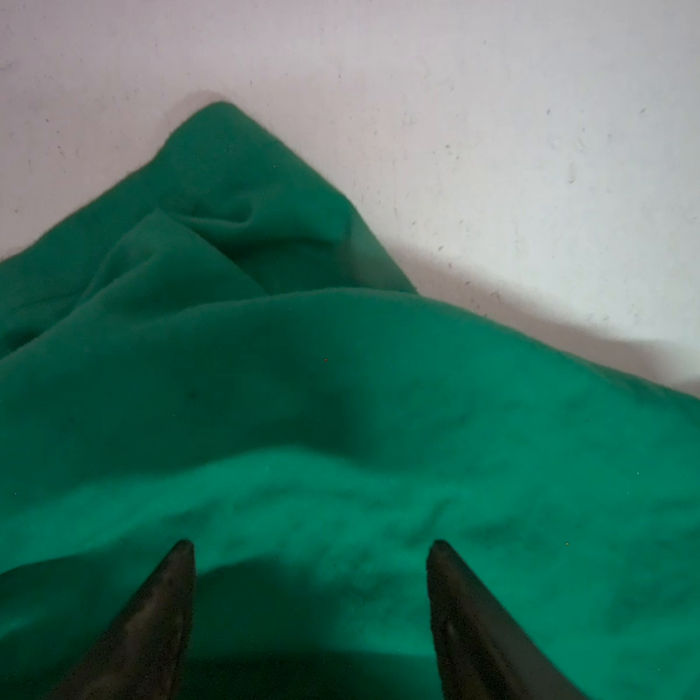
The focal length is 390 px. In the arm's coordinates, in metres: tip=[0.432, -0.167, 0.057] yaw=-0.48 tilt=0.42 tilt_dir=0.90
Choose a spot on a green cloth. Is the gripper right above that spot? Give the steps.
Green cloth: pixel (690, 541)
Where the gripper would land: (296, 491)
Gap right in the image ≈ 0.131 m
Gap up in the image ≈ -0.013 m
Image right, in the arm's axes = (cos(yaw), sin(yaw)) = (cos(-0.48), sin(-0.48)) = (0.887, -0.462)
Image up, in the arm's axes = (-sin(yaw), cos(yaw)) = (0.462, 0.887)
Move = gap right × image right + gap up × image up = 0.131 × (0.887, -0.462) + (-0.013) × (0.462, 0.887) = (0.110, -0.072) m
Target = tip + move = (0.432, -0.167) + (0.110, -0.072) = (0.542, -0.239) m
Distance to move = √(0.110² + (-0.072)²) = 0.131 m
Lined up (within 0.02 m)? 0.131 ≥ 0.02, so no
